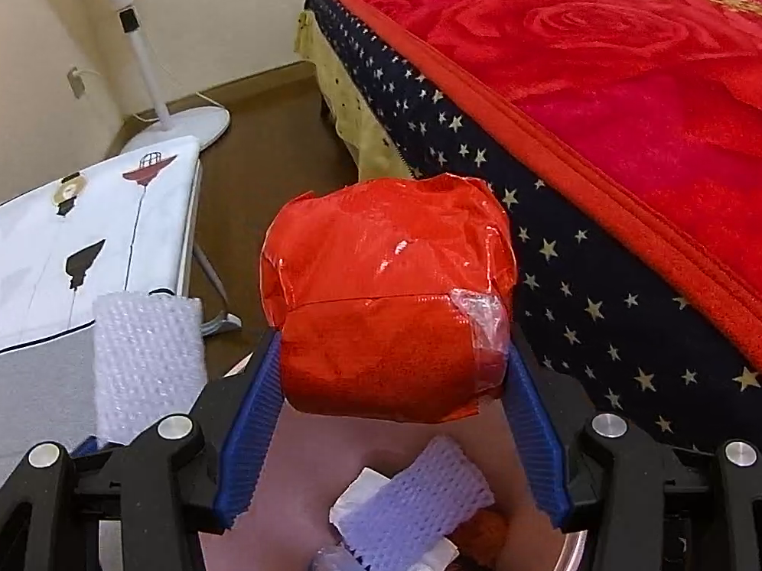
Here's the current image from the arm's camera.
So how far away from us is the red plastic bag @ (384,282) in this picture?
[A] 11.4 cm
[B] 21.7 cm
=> A
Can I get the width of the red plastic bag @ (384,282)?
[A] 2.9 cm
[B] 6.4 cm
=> B
